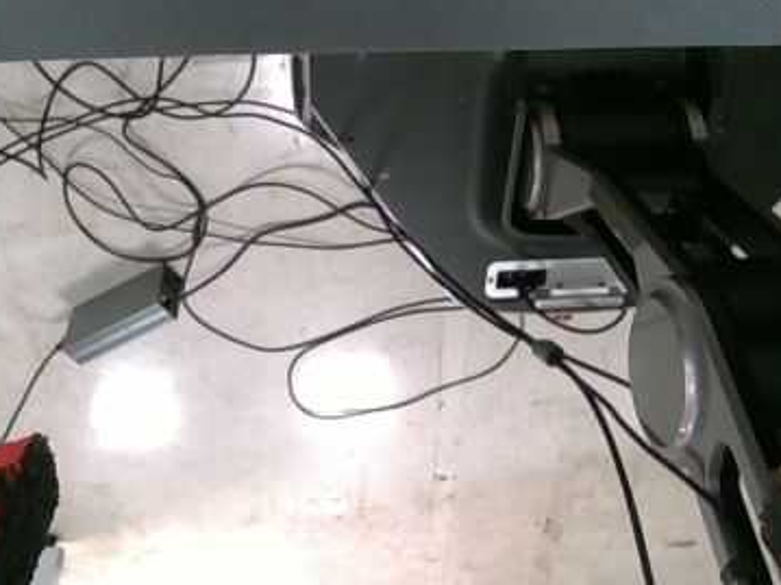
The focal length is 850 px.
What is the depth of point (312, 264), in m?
1.401
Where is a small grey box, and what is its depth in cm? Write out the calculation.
Pixel: (142, 303)
Edge pixels: (64, 341), (181, 284)
Size in pixels = sqrt((181 - 64)^2 + (341 - 284)^2) = 130 px
True size ≈ 21.5 cm
Distance from the camera = focal length * true size / size in pixels = 850 * 21.5 / 130 = 140.6 cm
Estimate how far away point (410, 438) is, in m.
1.730
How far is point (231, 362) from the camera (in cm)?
156.0
